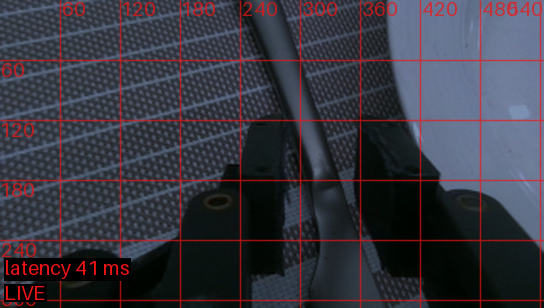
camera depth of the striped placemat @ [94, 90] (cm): 12.5
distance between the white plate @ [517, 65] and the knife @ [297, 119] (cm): 9.2
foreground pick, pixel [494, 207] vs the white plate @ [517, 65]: pixel [494, 207]
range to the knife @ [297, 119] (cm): 12.8
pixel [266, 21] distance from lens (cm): 13.6
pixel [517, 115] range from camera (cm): 13.4
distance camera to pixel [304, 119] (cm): 12.8
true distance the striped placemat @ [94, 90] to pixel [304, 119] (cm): 7.2
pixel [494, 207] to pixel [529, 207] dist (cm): 4.5
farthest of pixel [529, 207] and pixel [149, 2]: pixel [149, 2]
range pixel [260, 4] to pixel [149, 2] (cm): 4.2
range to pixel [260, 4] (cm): 13.8
